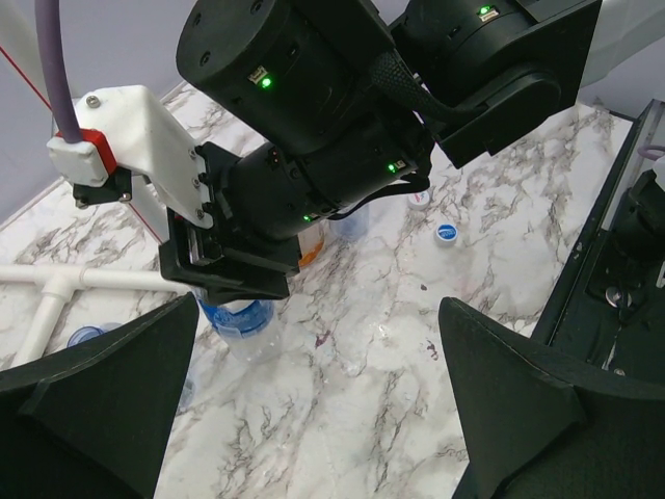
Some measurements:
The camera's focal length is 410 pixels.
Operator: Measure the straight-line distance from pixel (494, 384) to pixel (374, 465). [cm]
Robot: 38.4 centimetres.
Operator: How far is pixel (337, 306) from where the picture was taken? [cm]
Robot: 52.4 centimetres.
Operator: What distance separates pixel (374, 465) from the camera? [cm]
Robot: 43.2 centimetres.
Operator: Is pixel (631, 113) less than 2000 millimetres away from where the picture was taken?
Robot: Yes.
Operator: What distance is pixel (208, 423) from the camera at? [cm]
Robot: 45.8 centimetres.
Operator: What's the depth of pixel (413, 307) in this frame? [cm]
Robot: 51.9 centimetres.
